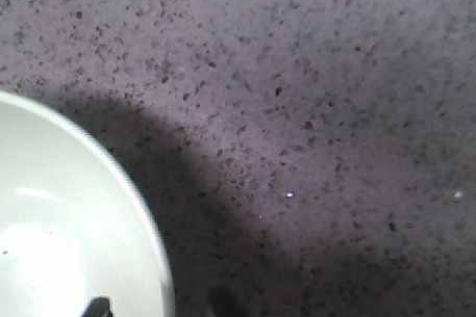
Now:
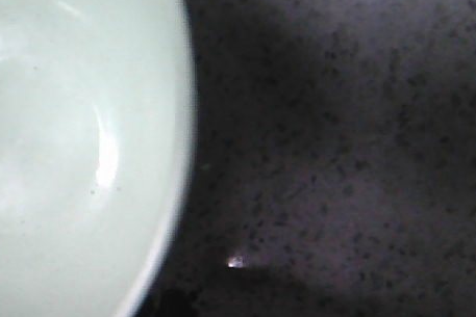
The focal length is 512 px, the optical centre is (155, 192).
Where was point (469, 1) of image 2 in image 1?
[353, 222]
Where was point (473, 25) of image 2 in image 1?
[355, 239]
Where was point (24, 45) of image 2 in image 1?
[37, 212]
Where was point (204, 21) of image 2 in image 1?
[173, 206]
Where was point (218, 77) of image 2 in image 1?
[181, 248]
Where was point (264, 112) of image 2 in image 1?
[212, 279]
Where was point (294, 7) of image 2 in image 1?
[237, 207]
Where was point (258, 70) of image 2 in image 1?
[210, 248]
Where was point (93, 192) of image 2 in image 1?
out of view
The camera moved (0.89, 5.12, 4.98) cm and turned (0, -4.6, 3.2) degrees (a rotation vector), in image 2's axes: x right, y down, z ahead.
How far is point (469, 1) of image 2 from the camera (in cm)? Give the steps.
Match in image 1: (353, 222)
Lens distortion: small
Without the rotation = (353, 222) rotated by (0, 4.6, -3.2) degrees = (403, 210)
Shift in y = 210 - 1 = 209 px
Pixels from centre = 210 - 192 = 18 px
Depth = (focal length * move down - pixels from centre * move ahead) / shift = (512 * 5.12 - 18 * 4.98) / 209 = (2621.44 - 89.64) / 209 = 2531.8 / 209 = 12.1 cm
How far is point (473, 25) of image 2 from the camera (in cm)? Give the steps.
Match in image 1: (355, 239)
Lens distortion: small
Without the rotation = (355, 239) rotated by (0, 4.6, -3.2) degrees = (406, 228)
Shift in y = 228 - 25 = 203 px
Pixels from centre = 228 - 192 = 36 px
Depth = (focal length * move down - pixels from centre * move ahead) / shift = (512 * 5.12 - 36 * 4.98) / 203 = (2621.44 - 179.28) / 203 = 2442.16 / 203 = 12.0 cm
